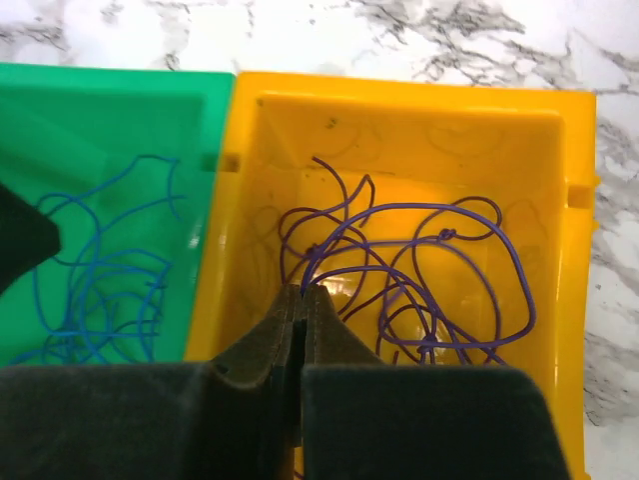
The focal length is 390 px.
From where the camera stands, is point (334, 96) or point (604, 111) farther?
point (604, 111)

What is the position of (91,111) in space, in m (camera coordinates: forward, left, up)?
(0.165, 0.098, 0.056)

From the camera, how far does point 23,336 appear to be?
7.48 inches

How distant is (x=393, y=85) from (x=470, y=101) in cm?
2.6

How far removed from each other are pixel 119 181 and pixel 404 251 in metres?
0.167

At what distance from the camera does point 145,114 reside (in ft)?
0.528

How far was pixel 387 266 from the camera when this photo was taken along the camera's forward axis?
7.62 inches

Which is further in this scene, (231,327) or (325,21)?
(325,21)

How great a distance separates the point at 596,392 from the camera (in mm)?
178

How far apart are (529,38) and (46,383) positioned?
0.253 m

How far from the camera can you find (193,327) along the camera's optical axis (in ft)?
0.416

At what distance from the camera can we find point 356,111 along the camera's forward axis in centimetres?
13.6

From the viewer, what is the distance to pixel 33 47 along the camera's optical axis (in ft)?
0.846

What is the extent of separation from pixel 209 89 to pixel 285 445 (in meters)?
0.122

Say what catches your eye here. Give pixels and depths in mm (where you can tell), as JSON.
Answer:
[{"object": "purple cable", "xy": [429, 207]}, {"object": "yellow bin", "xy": [399, 100], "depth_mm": 130}]

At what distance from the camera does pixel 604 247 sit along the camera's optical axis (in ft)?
0.613

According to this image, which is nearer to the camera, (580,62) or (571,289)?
(571,289)

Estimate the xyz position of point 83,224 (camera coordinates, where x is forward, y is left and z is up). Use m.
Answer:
(0.219, 0.134, 0.010)
